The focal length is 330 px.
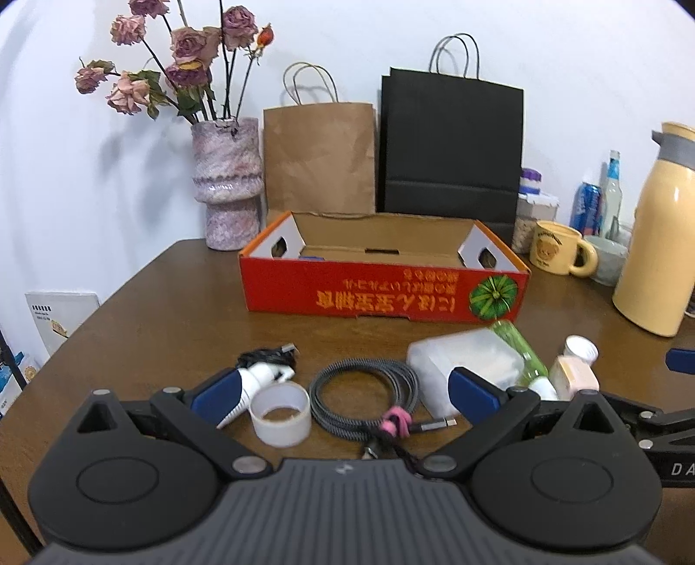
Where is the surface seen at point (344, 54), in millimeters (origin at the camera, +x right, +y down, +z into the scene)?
(-2, -466, 519)

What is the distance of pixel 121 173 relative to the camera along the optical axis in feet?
1.989

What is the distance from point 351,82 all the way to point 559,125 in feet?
1.613

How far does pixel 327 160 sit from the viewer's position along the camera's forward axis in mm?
556

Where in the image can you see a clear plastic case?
[469,360]

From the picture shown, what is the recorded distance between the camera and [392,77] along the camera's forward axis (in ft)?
1.495

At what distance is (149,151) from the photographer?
1.941ft

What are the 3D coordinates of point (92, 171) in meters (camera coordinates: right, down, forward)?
(-0.640, -0.299, 0.594)

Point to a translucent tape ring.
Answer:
[282,415]

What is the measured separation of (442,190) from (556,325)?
0.302 meters

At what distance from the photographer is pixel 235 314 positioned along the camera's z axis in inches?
14.92

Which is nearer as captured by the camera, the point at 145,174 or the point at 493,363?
the point at 493,363

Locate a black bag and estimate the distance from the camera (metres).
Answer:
(452, 144), 0.499 metres

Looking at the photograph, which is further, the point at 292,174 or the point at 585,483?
the point at 292,174

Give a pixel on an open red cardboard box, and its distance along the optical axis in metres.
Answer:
(382, 295), 0.356 metres

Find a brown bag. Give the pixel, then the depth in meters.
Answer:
(319, 155), 0.554 meters

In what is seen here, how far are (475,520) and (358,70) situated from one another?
68.3cm

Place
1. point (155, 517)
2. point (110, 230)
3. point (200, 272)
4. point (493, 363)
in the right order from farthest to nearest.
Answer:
point (110, 230), point (200, 272), point (493, 363), point (155, 517)

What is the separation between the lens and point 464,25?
0.475m

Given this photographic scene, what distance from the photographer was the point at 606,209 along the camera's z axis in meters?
0.602

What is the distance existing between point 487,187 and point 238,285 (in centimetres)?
45.5

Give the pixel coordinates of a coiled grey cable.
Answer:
(365, 395)

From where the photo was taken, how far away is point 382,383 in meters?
0.277
